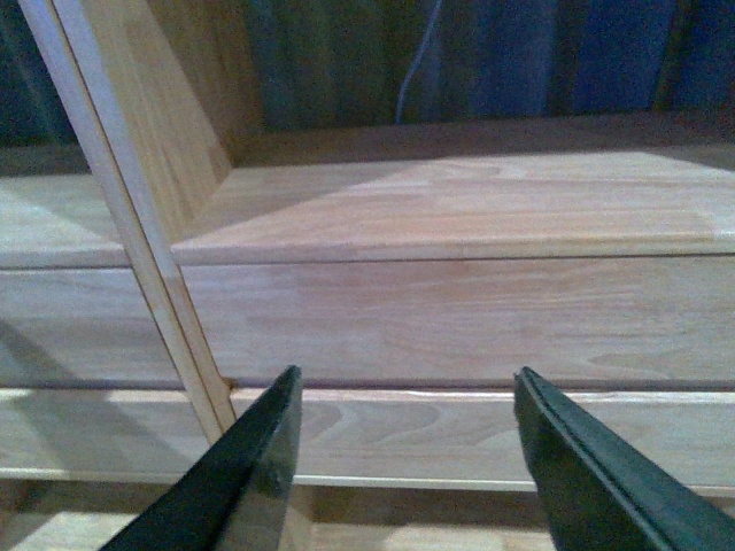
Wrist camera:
What is the depth value of point 211,201? A rough figure will do. Say it as you would aloud. Four hundred thirty-seven millimetres
What is the depth value of point 18,268? A rough figure will do. Say it as you would aloud. Three hundred ninety-one millimetres
What is the depth value of point 66,214? A rough figure will do. Say it as you would aloud. Four hundred thirty-two millimetres
